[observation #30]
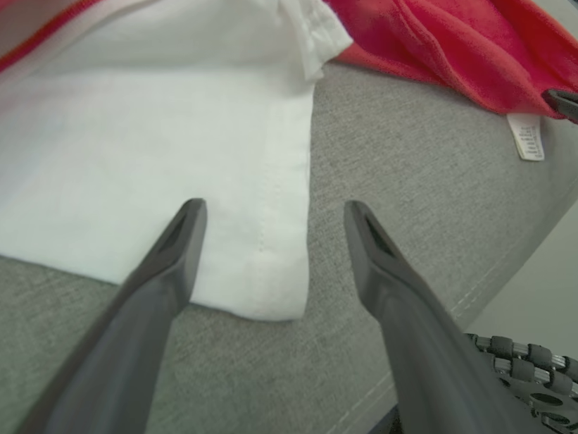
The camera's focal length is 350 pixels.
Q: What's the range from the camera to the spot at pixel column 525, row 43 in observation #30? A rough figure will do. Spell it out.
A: Twenty-one centimetres
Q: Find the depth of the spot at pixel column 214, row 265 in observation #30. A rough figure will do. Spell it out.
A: Eleven centimetres
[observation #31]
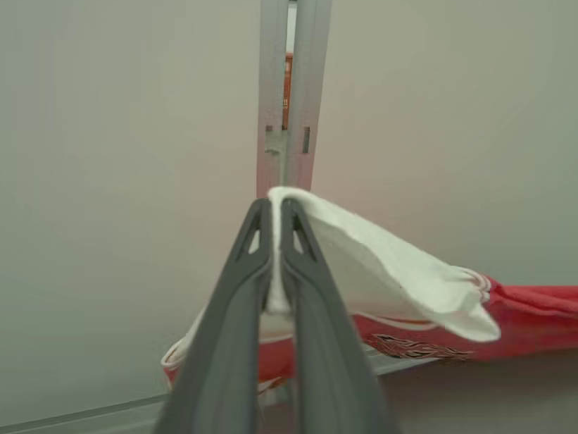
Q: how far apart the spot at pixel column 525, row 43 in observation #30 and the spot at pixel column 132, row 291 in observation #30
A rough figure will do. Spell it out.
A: Twenty-six centimetres
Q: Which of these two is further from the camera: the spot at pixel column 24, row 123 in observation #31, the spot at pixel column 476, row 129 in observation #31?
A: The spot at pixel column 476, row 129 in observation #31
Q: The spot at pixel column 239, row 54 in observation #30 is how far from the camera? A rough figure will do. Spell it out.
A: Twelve centimetres
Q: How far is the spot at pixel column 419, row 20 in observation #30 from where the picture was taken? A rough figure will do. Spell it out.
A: Seventeen centimetres
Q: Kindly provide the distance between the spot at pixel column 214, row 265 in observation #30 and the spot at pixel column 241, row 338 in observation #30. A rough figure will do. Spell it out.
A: Two centimetres
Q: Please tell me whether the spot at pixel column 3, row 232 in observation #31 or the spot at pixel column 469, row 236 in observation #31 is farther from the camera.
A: The spot at pixel column 469, row 236 in observation #31
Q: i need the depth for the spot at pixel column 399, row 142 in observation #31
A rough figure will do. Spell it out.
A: Forty-seven centimetres
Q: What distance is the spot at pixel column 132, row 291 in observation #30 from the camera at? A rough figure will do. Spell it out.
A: Seven centimetres
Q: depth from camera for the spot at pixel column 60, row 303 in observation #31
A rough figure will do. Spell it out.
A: Forty-four centimetres
